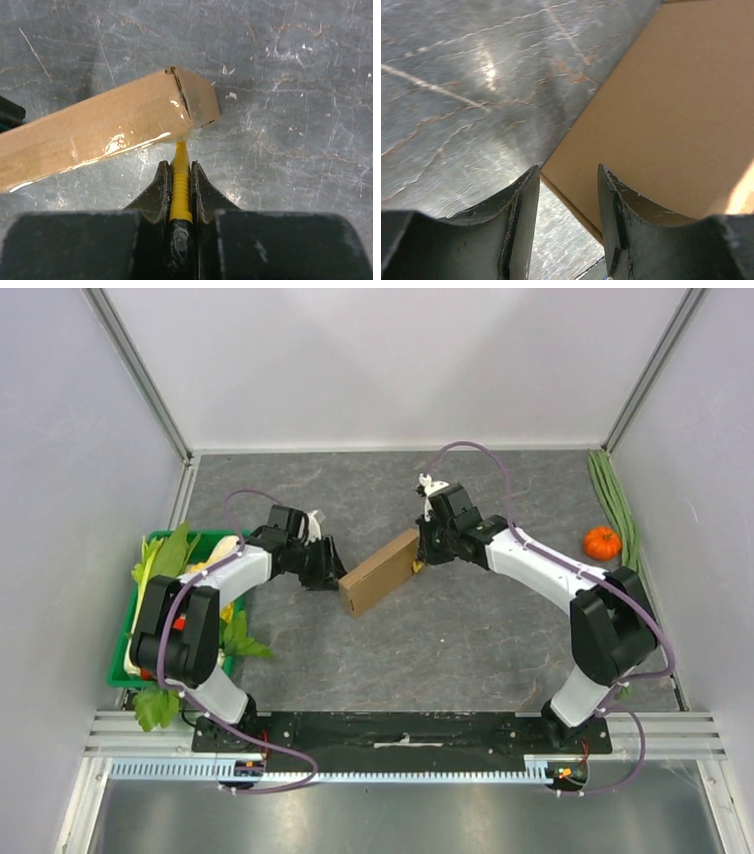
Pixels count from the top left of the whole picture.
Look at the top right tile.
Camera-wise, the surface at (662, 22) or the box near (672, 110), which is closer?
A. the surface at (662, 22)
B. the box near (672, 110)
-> B.
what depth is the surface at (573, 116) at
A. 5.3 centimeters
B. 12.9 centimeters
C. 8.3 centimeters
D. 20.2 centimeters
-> D.
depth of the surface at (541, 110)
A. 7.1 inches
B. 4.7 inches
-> A.
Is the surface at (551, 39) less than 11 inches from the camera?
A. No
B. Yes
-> B.
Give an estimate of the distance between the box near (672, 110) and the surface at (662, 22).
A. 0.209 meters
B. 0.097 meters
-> B.
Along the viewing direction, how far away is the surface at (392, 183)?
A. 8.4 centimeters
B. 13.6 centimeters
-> B.
